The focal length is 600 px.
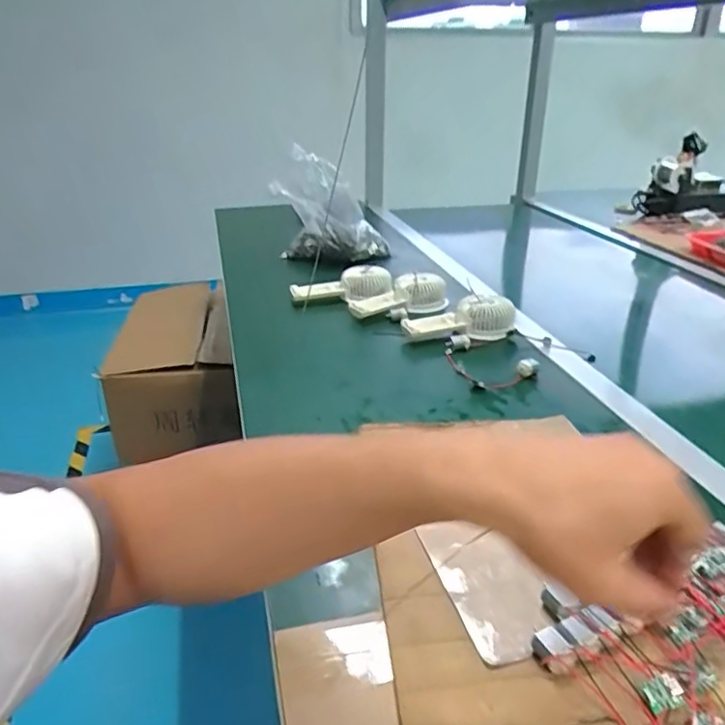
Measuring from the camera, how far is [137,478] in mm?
375

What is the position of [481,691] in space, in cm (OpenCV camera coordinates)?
(7.2, 20.0, 36.3)

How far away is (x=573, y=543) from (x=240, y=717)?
0.881 meters

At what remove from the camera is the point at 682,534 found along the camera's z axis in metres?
0.304

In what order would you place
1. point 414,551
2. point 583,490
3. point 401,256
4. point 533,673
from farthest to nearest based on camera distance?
point 401,256
point 414,551
point 533,673
point 583,490

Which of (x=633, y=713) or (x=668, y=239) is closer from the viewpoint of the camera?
(x=633, y=713)

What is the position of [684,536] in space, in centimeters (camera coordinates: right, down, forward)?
(16.4, 8.8, 30.4)

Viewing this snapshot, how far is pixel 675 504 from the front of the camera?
29.6cm

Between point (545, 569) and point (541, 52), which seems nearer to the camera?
point (545, 569)

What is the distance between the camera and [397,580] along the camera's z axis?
0.434 metres

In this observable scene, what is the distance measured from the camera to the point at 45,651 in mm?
298

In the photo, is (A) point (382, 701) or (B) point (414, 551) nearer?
(A) point (382, 701)

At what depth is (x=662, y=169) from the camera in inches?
57.01

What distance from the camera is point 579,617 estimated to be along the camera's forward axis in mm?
395

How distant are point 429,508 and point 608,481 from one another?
94mm

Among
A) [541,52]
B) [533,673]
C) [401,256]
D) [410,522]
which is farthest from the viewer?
[541,52]

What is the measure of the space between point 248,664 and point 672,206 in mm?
1371

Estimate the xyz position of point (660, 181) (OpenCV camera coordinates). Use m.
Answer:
(0.715, -0.435, 1.437)

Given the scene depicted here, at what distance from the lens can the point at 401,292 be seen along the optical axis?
3.106 feet

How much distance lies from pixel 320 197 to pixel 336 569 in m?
0.864

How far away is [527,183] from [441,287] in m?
0.899

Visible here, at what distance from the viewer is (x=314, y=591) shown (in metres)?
0.448

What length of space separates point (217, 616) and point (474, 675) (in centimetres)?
72.3
